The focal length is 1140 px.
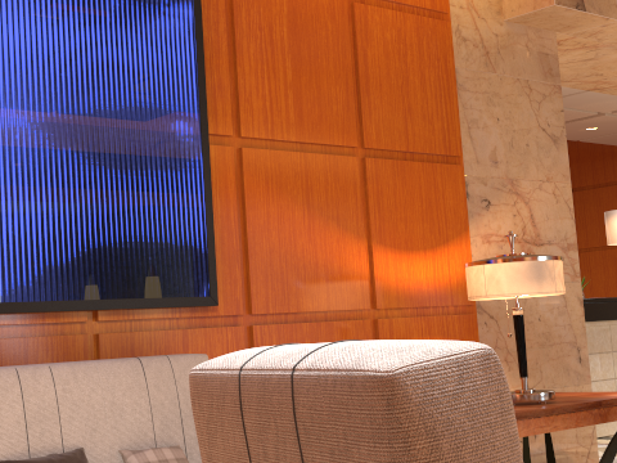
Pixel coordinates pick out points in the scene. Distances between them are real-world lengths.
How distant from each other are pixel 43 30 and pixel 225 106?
0.97m

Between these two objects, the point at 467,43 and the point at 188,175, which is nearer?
the point at 188,175

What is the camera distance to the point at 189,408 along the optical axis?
440cm

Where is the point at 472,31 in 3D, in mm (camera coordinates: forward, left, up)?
(6460, -929, 1136)

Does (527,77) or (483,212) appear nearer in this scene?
(483,212)

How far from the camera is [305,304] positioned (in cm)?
528

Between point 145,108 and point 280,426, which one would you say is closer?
point 280,426

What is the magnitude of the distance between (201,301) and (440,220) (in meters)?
1.70

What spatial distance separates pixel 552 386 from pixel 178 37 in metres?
3.09

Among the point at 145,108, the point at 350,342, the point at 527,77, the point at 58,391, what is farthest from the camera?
the point at 527,77

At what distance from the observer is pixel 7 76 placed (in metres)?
4.29

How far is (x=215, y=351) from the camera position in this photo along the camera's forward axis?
4.89 metres

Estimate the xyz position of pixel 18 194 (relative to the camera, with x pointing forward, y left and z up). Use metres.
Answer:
(4.27, 1.10, 0.14)

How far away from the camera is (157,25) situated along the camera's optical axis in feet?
15.8

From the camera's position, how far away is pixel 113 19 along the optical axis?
15.3ft

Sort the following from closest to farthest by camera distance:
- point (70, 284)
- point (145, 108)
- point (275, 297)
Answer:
point (70, 284), point (145, 108), point (275, 297)

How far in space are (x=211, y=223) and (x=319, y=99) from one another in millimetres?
982

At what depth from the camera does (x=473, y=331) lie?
6.08 metres

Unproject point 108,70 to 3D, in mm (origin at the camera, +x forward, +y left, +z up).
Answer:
(4612, 819, 660)

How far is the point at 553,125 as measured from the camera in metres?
6.89

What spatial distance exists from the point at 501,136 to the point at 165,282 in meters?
2.61

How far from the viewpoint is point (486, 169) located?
6.40 metres

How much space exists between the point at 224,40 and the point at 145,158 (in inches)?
30.3
